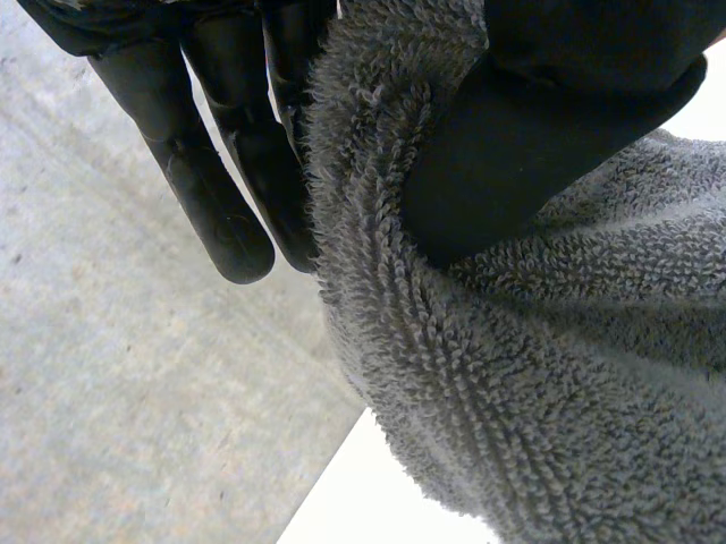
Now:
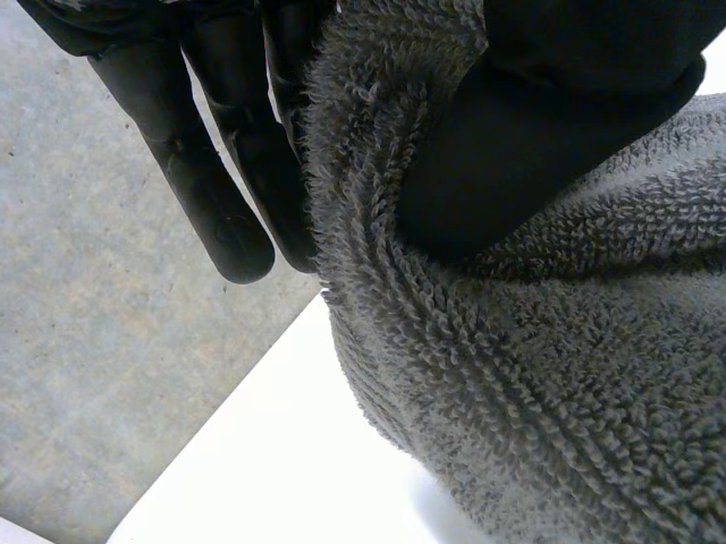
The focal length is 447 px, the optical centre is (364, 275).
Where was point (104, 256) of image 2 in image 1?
[102, 479]
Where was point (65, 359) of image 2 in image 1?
out of view
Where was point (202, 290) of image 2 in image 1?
[199, 500]
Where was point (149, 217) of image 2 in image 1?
[147, 432]
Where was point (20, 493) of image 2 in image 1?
out of view
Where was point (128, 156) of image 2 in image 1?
[129, 376]
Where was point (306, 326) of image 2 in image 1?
[306, 529]
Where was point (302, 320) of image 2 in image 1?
[301, 518]
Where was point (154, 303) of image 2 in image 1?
[150, 521]
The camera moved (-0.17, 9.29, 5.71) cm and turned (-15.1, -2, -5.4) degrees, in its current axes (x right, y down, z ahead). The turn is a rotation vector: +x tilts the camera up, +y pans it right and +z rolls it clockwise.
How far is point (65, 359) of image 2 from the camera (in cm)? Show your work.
Same point in image 1: out of view, so can't triangulate
Depth ≈ 52.9 cm
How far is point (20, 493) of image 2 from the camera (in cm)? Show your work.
Same point in image 1: out of view, so can't triangulate
Depth ≈ 52.5 cm
